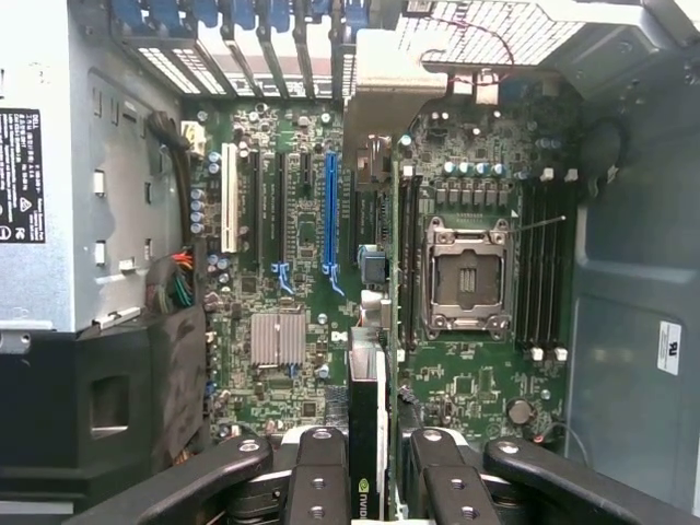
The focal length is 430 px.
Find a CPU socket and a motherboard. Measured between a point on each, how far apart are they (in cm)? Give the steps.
CPU socket: pixel (467, 263), depth ≈ 36.0 cm
Motherboard: pixel (461, 223), depth ≈ 35.9 cm
Difference in the image plane ≈ 3.3 cm
Depth difference = 36.0 − 35.9 = 0.1 cm
Total distance = √(difference in the image plane² + depth difference²) = √(3.3² + 0.1²) = 3.3 cm
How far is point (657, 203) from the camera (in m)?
0.271
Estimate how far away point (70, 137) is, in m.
0.208
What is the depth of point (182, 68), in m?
0.284
